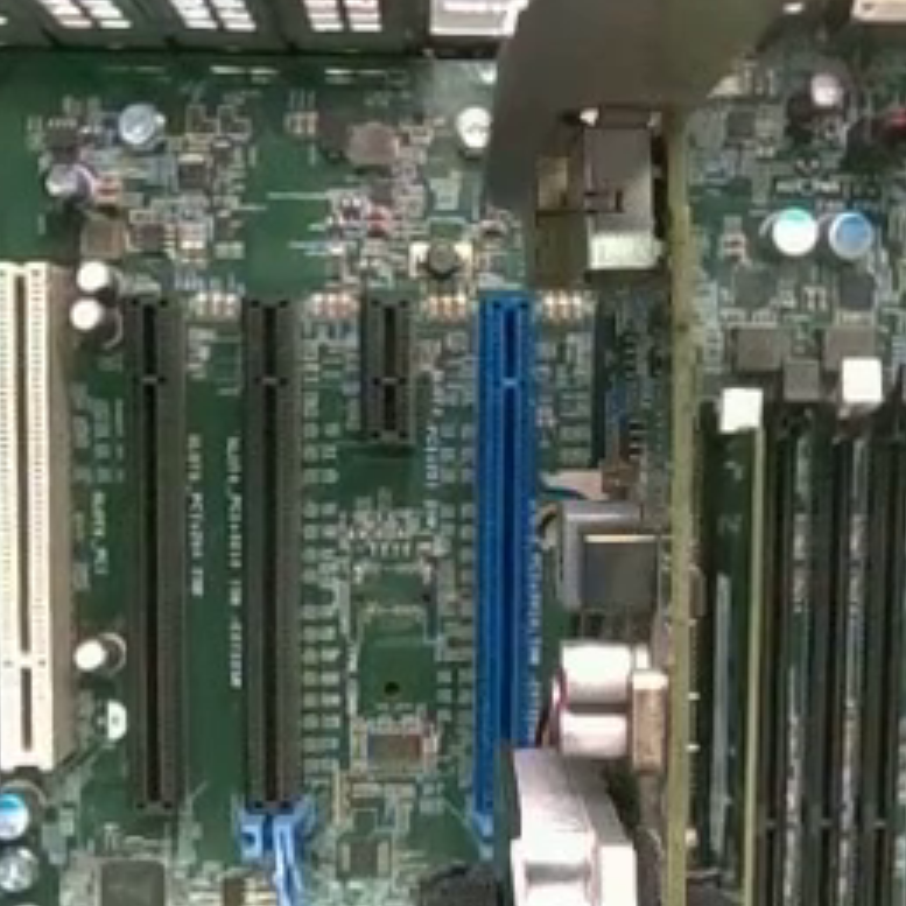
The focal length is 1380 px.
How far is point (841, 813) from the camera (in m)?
0.25
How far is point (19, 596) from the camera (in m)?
0.23
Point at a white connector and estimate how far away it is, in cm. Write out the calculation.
Location: (29, 295)
Endpoints: (28, 263), (38, 767)
Size in pixels = sqrt((38 - 28)^2 + (767 - 263)^2) = 504 px
Real size ≈ 8.5 cm
Depth = focal length * real size / size in pixels = 1380 * 8.5 / 504 = 23.3 cm
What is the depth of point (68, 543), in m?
0.24
